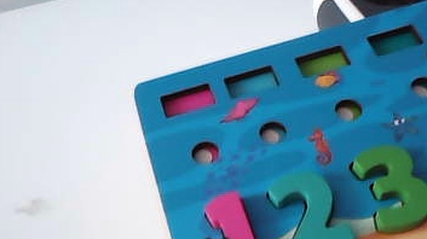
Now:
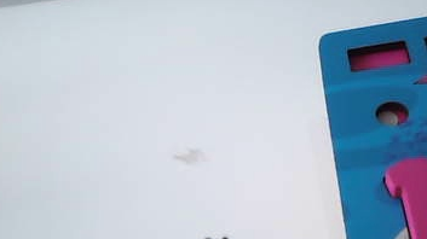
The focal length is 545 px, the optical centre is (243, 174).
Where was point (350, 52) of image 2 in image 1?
[162, 99]
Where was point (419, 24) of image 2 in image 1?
[218, 67]
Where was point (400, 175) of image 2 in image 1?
[216, 209]
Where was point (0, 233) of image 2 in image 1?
out of view
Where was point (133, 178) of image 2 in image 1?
out of view
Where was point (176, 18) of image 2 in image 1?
out of view
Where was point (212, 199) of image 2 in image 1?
out of view
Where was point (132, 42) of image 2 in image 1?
out of view
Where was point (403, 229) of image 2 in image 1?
out of view
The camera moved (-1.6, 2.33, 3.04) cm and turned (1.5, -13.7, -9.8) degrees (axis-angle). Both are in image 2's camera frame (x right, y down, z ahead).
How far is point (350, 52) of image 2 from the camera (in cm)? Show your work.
Same point in image 1: (162, 99)
Lens distortion: small
With the camera's turn undone = (162, 99) rotated by (-1.5, 13.7, 9.8) degrees = (305, 112)
Parallax in y = 112 - 52 = 60 px
Pixels from centre = 112 - 174 = -62 px
Depth = (focal length × move down - pixels from centre × move ahead) / parallax = (545 × 2.33 - (-62) × 3.04) / 60 = (1269.85 - (-188.48)) / 60 = 1458.33 / 60 = 24.3 cm
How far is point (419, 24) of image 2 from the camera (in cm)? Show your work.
Same point in image 1: (218, 67)
Lens distortion: small
With the camera's turn undone = (218, 67) rotated by (-1.5, 13.7, 9.8) degrees = (367, 88)
Parallax in y = 88 - 24 = 64 px
Pixels from centre = 88 - 174 = -86 px
Depth = (focal length × move down - pixels from centre × move ahead) / parallax = (545 × 2.33 - (-86) × 3.04) / 64 = (1269.85 - (-261.44)) / 64 = 1531.29 / 64 = 23.9 cm
